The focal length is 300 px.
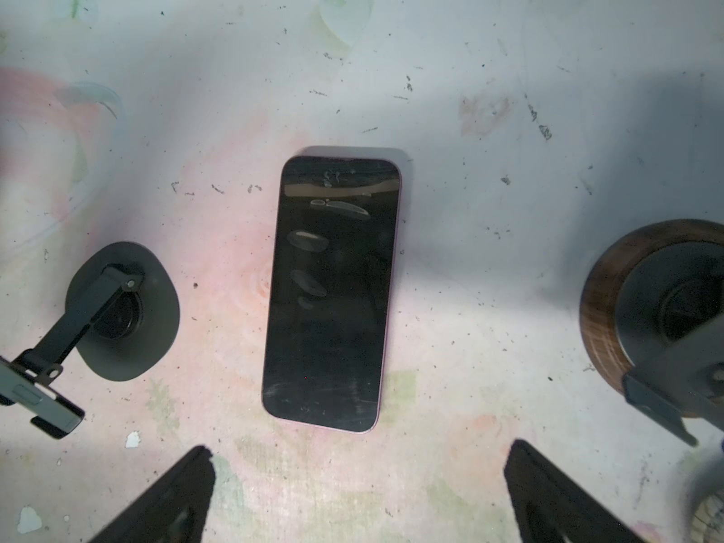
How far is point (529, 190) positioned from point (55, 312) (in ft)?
1.04

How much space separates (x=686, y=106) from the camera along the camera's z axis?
0.17 meters

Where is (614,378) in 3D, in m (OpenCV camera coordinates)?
(0.130, 0.052, 0.160)

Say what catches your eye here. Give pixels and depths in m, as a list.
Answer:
- pink-edged phone (331,292): 0.176 m
- round dark stand (122,310): 0.192 m
- wood-based stand (603,300): 0.161 m

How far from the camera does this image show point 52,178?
0.21 meters

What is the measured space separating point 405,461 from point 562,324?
4.48 inches

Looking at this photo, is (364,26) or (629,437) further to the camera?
(364,26)

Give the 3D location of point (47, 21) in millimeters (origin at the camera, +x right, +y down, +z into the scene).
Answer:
(-223, -165, 217)

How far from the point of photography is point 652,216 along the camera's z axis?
6.60 inches

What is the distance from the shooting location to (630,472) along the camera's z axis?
0.16 m

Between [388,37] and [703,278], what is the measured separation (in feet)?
0.67

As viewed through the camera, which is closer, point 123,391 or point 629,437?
point 629,437

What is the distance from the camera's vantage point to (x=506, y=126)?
17.8cm

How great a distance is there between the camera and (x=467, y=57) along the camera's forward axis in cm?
18.3

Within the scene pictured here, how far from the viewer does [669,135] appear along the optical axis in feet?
0.55

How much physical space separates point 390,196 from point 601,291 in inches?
4.70

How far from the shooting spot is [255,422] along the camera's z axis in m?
0.19
